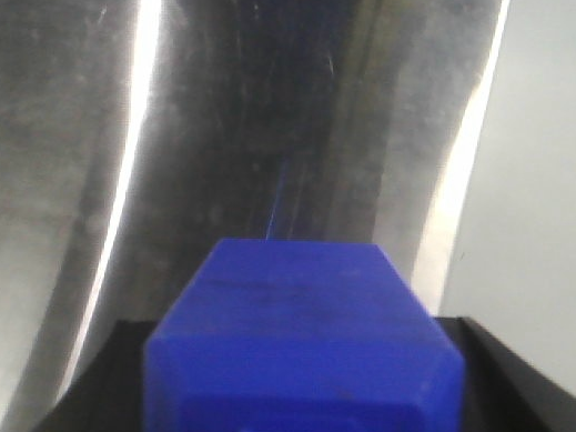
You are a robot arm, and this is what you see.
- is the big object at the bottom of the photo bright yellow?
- no, it's a deep blue.
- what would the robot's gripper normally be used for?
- it's used for grasping and moving things.
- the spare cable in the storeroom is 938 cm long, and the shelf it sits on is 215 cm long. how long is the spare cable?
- 938 cm
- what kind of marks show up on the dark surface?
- bright streaky reflections
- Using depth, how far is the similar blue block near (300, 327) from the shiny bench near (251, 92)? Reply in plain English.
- Between the similar blue block near (300, 327) and the shiny bench near (251, 92), the distance is 15.4 cm.
